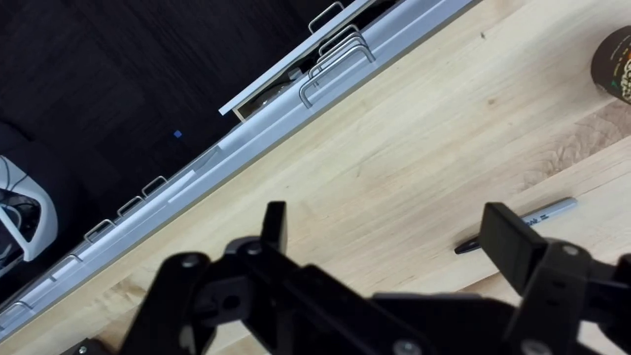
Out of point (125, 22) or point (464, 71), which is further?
point (125, 22)

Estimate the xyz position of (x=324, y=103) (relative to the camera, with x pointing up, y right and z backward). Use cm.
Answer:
(8.0, 0.7, -38.6)

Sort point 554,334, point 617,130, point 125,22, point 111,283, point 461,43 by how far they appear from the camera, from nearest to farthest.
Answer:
point 554,334
point 461,43
point 617,130
point 111,283
point 125,22

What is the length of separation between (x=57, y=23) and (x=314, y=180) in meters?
1.32

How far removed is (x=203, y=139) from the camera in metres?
1.36

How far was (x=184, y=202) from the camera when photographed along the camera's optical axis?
45.5 cm

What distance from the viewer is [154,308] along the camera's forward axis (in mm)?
88

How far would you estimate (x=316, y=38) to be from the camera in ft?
3.25

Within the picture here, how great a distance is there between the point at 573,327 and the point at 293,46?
1.24m

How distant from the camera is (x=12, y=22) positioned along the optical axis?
1243 millimetres

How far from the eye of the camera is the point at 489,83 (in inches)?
13.79

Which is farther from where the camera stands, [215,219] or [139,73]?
[139,73]

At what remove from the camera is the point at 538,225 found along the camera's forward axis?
1.344ft

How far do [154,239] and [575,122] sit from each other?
491mm

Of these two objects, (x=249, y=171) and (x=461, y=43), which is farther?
(x=249, y=171)

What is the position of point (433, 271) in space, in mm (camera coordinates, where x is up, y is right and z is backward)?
(-114, 142, -447)

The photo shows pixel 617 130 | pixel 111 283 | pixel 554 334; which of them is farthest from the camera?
pixel 111 283

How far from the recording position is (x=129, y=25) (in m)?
1.22

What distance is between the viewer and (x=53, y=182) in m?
1.35

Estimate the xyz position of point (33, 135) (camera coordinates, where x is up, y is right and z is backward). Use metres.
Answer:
(0.169, -1.109, -1.411)

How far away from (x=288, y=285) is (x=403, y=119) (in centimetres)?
30.8

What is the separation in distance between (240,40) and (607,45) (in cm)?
108.9

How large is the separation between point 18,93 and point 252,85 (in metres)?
0.96
